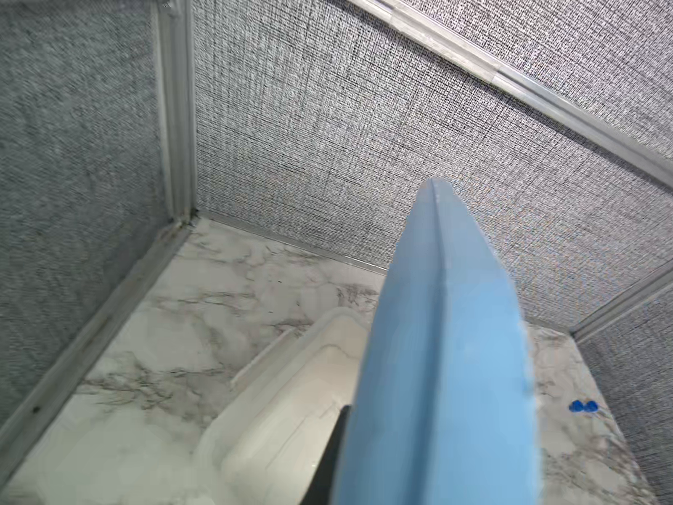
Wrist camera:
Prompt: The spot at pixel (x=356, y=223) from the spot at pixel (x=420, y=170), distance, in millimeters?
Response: 198 millimeters.

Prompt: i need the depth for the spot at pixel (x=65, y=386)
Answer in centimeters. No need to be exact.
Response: 42 centimeters.

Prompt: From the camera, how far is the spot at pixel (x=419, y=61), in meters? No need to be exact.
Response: 0.48 meters.

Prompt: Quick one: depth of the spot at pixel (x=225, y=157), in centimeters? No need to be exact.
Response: 64 centimeters.

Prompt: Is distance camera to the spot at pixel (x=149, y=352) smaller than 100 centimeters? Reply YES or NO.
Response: YES.

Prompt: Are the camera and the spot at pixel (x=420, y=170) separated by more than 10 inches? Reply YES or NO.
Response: YES.

